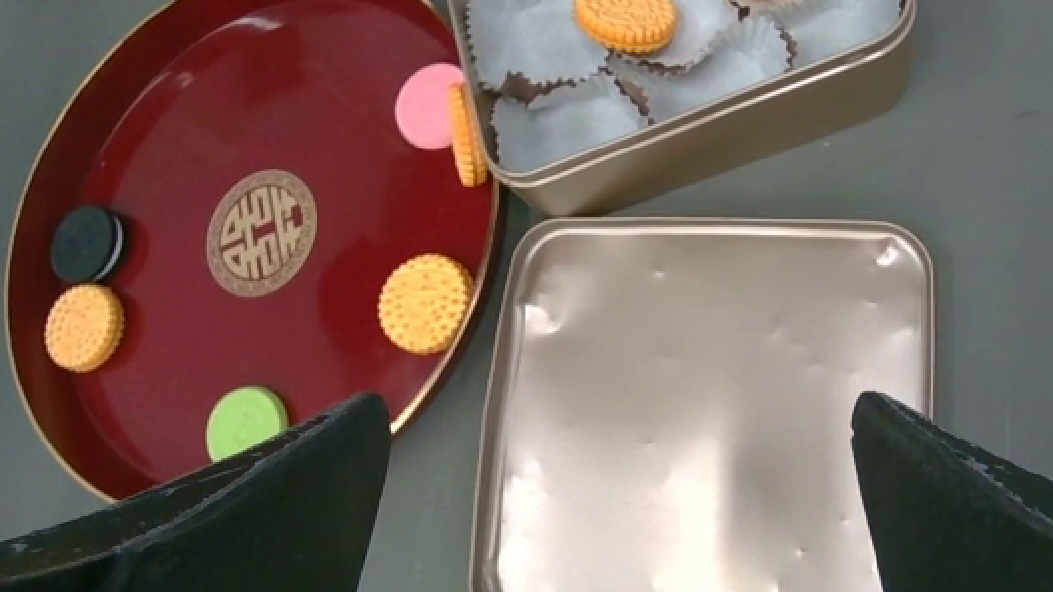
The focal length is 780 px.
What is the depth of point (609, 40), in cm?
36.2
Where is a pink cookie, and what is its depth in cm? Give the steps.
Pixel: (423, 120)
Endpoints: (418, 146), (435, 64)
Apparent size = √((435 − 418)² + (146 − 64)²) = 84 px
Real size ≈ 4.4 cm
Distance from the camera = focal length × real size / apparent size = 780 × 4.4 / 84 = 40.9 cm
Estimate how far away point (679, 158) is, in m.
0.336
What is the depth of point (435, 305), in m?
0.367
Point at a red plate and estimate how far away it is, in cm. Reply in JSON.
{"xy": [232, 128], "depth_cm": 44.2}
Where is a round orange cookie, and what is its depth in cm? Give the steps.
Pixel: (86, 317)
Endpoints: (83, 286), (83, 371)
Apparent size = 371 − 286 = 85 px
Real size ≈ 4.8 cm
Distance from the camera = focal length × real size / apparent size = 780 × 4.8 / 85 = 44.0 cm
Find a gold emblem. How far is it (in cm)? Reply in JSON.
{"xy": [264, 224], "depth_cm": 42.1}
